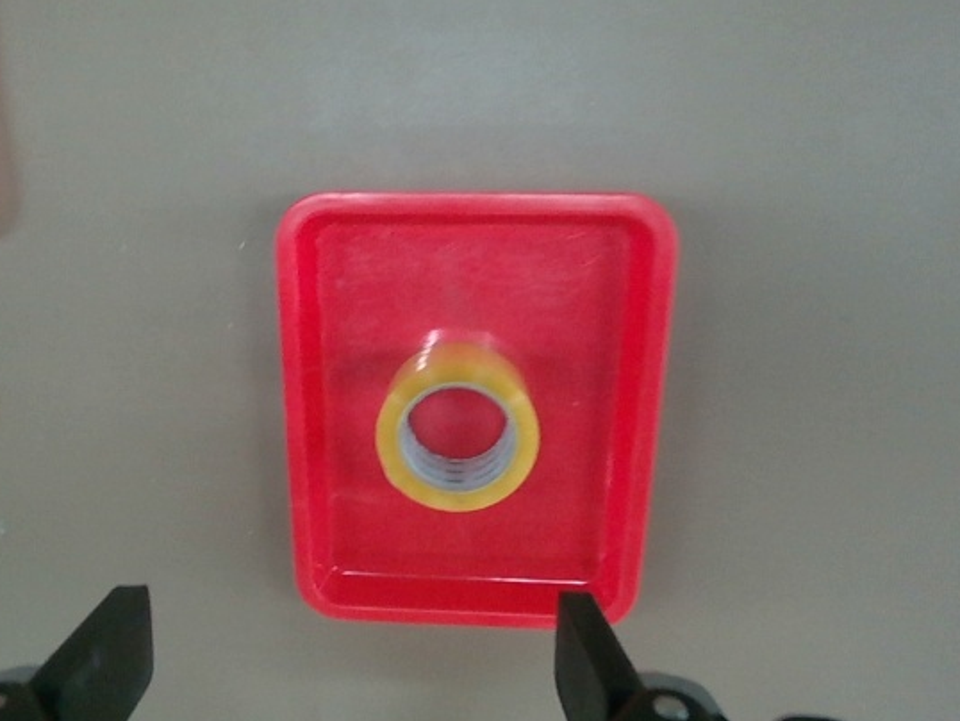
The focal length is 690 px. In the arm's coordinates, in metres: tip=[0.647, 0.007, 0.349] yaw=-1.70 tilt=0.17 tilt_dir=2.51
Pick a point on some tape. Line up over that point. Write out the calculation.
Tape: at (443, 482)
Spot straight below the gripper: (424, 312)
Gap right in the picture ≈ 0.014 m
Gap up in the picture ≈ -0.116 m
Picture right, in the arm's axes = (cos(yaw), sin(yaw)) = (cos(-1.70), sin(-1.70)) = (-0.129, -0.992)
Picture up, in the arm's axes = (-sin(yaw), cos(yaw)) = (0.992, -0.129)
Move = gap right · picture right + gap up · picture up = 0.014 · (-0.129, -0.992) + (-0.116) · (0.992, -0.129) = (-0.117, 0.001) m
New position = tip + move = (0.647, 0.007) + (-0.117, 0.001) = (0.530, 0.008) m
Length of the move = √((-0.117)² + 0.001²) = 0.117 m
Lined up before moving (within 0.02 m)? 0.117 ≥ 0.02, so no
